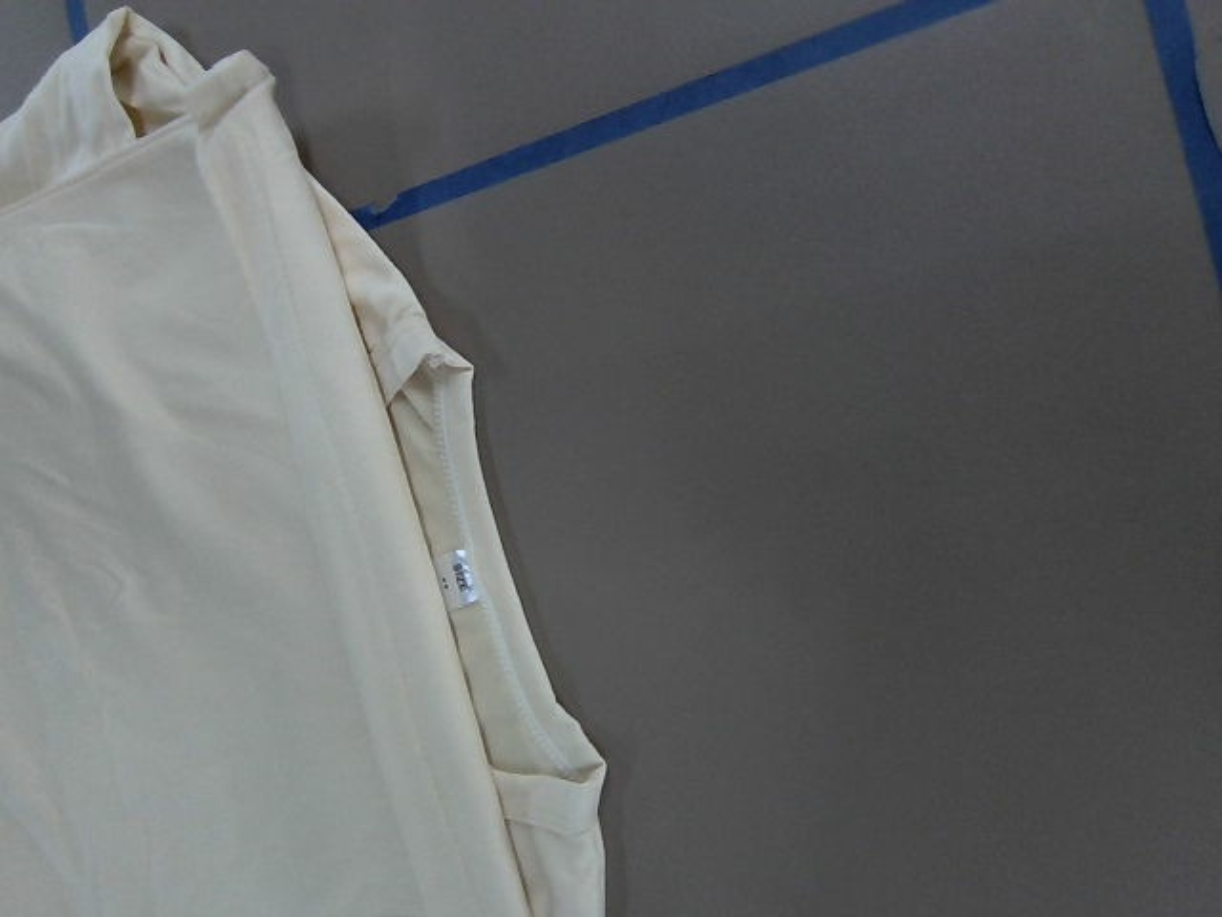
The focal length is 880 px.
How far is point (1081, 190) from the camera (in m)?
0.26
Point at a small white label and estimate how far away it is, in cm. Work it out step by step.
Position in the image: (461, 591)
Edges: (449, 553), (465, 606)
Span in pixels = sqrt((465 - 449)**2 + (606 - 553)**2) = 55 px
Real span ~ 2.0 cm
Depth = focal length * real span / span in pixels = 880 * 2.0 / 55 = 32.0 cm
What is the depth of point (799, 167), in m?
0.29
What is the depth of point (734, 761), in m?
0.29
